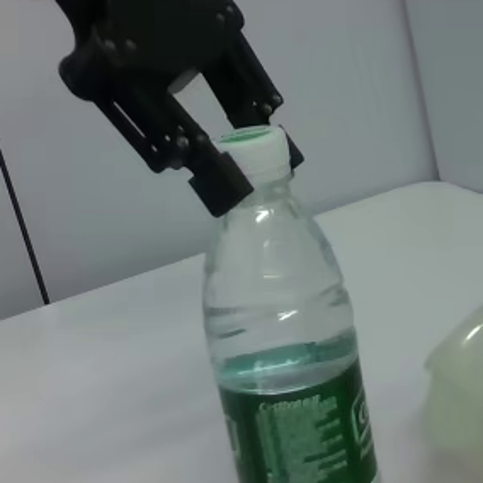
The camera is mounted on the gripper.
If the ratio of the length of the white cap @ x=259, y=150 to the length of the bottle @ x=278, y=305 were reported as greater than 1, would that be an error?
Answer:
yes
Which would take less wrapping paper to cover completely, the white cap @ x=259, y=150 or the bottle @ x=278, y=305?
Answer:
the white cap
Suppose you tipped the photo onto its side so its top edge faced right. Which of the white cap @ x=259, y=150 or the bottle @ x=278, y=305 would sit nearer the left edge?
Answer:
the bottle
